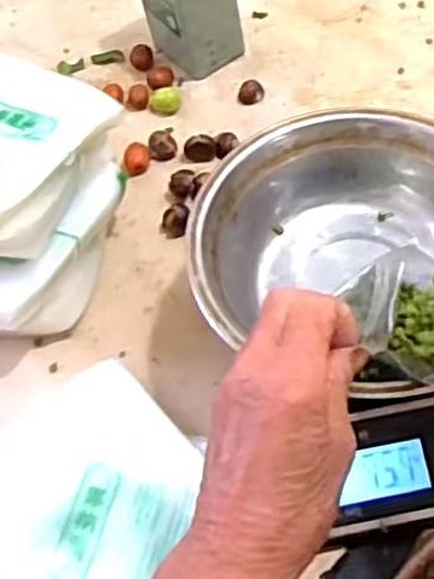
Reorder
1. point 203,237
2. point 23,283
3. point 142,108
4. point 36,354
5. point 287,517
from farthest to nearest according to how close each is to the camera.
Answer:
point 142,108 > point 36,354 > point 23,283 > point 203,237 > point 287,517

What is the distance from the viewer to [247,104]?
2.033 ft

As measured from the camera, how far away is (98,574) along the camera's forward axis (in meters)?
0.411

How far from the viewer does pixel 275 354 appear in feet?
0.988

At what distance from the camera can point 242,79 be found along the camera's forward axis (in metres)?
0.636

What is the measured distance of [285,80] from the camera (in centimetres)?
62.7

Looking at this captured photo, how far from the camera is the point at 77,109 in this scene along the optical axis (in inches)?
18.64

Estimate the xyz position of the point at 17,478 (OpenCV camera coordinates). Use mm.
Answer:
(-113, 105, 449)

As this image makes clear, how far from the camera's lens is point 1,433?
0.478 meters

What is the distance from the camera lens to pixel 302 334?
0.997ft

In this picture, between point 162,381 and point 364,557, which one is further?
point 162,381

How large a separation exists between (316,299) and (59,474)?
0.682ft

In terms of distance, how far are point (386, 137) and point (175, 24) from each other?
0.240m

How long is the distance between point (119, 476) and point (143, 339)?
0.097 meters

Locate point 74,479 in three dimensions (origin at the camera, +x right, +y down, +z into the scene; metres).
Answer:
(-0.080, 0.105, 0.445)

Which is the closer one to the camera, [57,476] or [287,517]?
[287,517]

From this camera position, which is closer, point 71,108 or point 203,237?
point 203,237

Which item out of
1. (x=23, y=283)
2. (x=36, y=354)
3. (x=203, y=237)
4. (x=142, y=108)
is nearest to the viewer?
(x=203, y=237)

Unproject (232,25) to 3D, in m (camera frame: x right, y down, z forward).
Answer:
(0.013, -0.233, 0.624)

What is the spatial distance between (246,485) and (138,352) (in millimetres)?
224

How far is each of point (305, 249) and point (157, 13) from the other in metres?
0.286

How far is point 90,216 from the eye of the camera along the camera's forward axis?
510 mm
